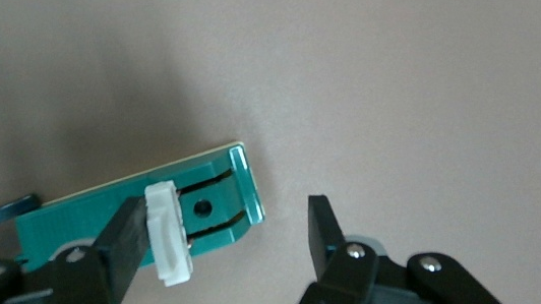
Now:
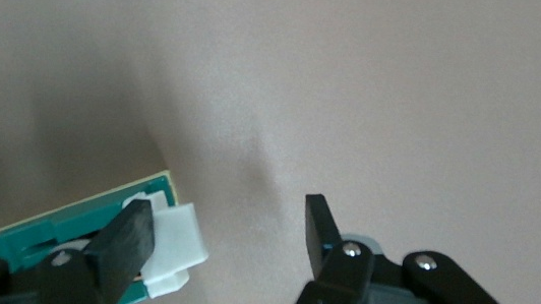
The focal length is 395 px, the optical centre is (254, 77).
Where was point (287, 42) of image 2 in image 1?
[344, 28]
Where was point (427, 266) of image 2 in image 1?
on the gripper
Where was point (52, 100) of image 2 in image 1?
[140, 76]
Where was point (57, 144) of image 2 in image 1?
[144, 115]
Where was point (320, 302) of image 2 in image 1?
on the gripper
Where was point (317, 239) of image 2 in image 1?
on the gripper
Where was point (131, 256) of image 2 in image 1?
on the gripper
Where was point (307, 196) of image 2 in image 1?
on the gripper
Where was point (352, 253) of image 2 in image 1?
on the gripper
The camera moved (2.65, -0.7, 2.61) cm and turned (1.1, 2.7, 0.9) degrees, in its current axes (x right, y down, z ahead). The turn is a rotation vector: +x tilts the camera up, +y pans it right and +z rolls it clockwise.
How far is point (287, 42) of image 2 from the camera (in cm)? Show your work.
In image 1: (344, 28)
Lens distortion: small
With the camera's turn undone = (344, 28) rotated by (-1.1, -2.7, -0.9) degrees = (324, 35)
Parallax in x = 324 - 287 = 37 px
Pixels from centre = 324 - 254 = 70 px
Depth = (focal length · move right - pixels from centre · move ahead) / parallax = (395 · 2.65 - 70 · 2.61) / 37 = (1046.75 - 182.7) / 37 = 864.05 / 37 = 23.4 cm
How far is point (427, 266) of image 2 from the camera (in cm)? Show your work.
In image 1: it moves with the camera, so can't triangulate
Estimated depth ≈ 10.2 cm
